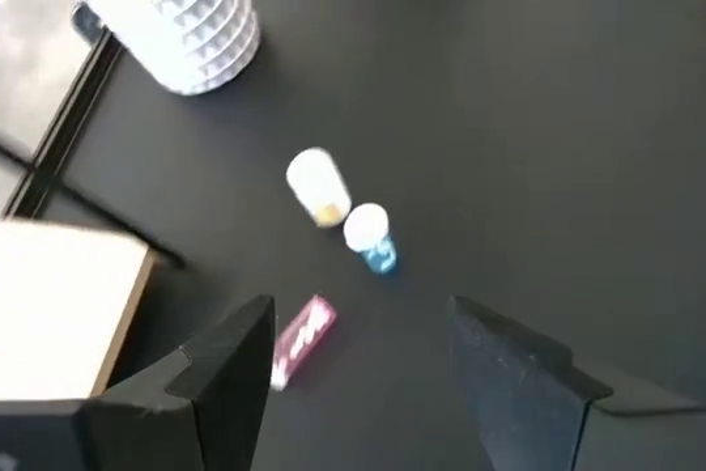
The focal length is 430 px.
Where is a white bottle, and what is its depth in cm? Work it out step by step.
Pixel: (313, 175)
Endpoints: (299, 199), (340, 176)
Size in the image = √((340 - 299)² + (199 - 176)²) = 47 px
Physical size ≈ 3.3 cm
Depth = focal length × physical size / size in the image = 430 × 3.3 / 47 = 30.2 cm
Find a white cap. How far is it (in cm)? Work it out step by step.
Pixel: (368, 224)
Endpoints: (348, 244), (382, 210)
Size in the image = √((382 - 348)² + (244 - 210)²) = 48 px
Physical size ≈ 3.0 cm
Depth = focal length × physical size / size in the image = 430 × 3.0 / 48 = 26.9 cm
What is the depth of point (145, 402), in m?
0.06
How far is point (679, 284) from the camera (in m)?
0.26
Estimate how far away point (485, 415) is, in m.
0.09
